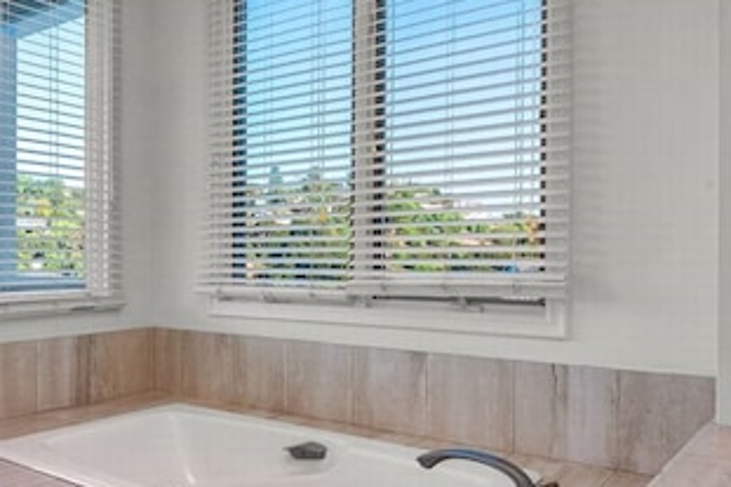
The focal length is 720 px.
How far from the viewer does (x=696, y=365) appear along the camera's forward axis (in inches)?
84.3

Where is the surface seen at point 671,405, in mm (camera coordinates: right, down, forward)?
(829, 456, 2159)

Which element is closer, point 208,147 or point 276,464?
point 276,464

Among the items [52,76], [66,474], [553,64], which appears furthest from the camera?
[52,76]

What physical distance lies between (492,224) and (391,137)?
0.48m

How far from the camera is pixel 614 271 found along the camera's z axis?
7.36 ft

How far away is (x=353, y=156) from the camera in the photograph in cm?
267

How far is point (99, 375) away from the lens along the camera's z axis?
9.55 ft

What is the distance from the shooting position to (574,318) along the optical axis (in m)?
2.29

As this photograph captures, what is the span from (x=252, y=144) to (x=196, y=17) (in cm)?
66

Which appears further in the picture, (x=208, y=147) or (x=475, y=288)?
(x=208, y=147)

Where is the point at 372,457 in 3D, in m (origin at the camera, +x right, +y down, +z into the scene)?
(0.01, 0.67, 2.26)

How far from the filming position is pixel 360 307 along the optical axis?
8.68 ft

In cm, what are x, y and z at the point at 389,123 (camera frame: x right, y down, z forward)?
(7, -41, 259)

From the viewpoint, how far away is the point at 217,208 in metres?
3.00

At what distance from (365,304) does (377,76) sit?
2.67ft

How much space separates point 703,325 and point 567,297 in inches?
13.8

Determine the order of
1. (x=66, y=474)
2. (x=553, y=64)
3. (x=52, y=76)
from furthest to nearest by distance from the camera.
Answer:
(x=52, y=76) → (x=553, y=64) → (x=66, y=474)

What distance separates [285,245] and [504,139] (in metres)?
0.93

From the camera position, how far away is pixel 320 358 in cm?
273

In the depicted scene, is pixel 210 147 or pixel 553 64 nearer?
pixel 553 64

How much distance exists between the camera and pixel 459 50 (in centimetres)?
246

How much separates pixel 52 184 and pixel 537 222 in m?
1.83
